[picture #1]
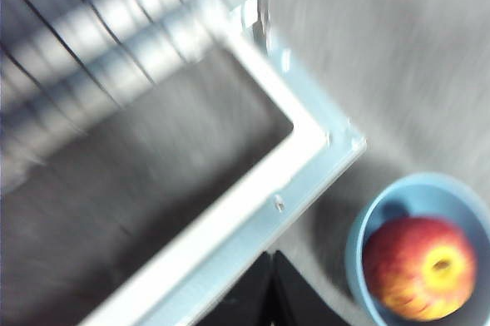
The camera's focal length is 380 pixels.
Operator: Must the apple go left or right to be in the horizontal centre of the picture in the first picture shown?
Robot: Left
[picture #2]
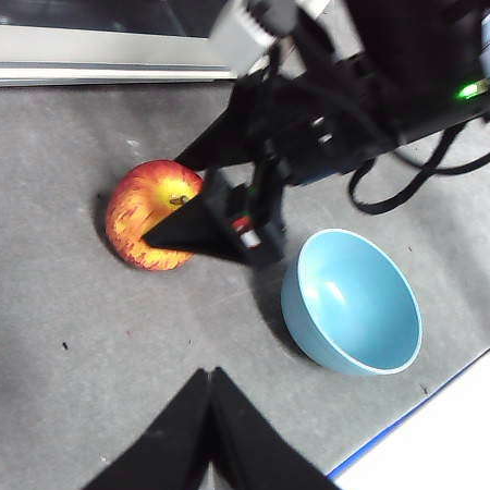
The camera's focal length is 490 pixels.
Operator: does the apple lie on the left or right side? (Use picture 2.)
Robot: Left
